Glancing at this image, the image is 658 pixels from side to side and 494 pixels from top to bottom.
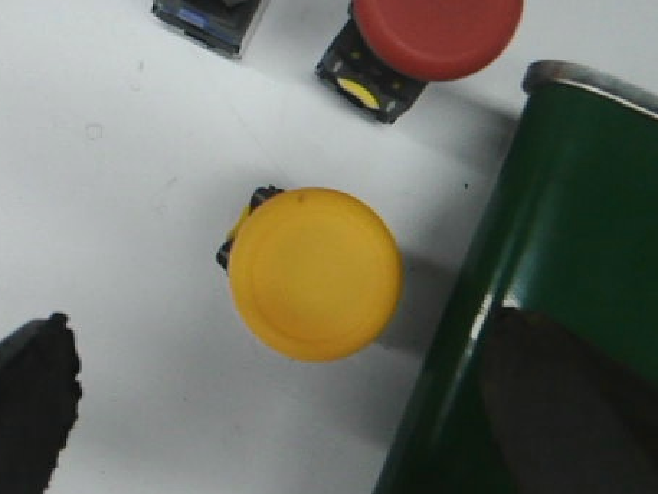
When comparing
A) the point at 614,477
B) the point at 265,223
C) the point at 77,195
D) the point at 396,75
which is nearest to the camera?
the point at 614,477

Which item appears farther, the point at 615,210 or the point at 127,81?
the point at 127,81

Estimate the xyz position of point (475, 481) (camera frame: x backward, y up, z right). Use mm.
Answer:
(-169, -53, 33)

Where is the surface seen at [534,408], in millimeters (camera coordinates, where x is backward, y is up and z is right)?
(-105, -23, 29)

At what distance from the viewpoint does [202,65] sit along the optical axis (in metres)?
0.225

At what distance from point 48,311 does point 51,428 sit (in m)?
0.124

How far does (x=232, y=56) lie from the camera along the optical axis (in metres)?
0.226

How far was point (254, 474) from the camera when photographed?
9.15 inches

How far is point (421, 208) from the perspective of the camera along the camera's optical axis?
0.772 feet

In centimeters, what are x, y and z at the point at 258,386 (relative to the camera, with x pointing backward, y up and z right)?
(-23.1, -4.5, -2.3)

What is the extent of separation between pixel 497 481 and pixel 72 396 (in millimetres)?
100

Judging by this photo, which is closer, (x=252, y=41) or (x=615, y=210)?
(x=615, y=210)

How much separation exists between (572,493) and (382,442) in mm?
147

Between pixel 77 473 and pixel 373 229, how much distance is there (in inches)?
5.34

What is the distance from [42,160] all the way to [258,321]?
0.108 m

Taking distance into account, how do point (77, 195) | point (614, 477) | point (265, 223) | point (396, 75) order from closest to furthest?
point (614, 477) → point (265, 223) → point (396, 75) → point (77, 195)

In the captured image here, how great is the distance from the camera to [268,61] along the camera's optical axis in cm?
22.7

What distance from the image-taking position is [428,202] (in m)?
0.235

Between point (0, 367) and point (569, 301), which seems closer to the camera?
point (0, 367)

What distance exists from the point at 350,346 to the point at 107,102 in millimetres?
120

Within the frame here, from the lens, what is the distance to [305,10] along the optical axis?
0.228 meters

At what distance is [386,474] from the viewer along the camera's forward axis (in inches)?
6.84

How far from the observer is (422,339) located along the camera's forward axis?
9.33 inches
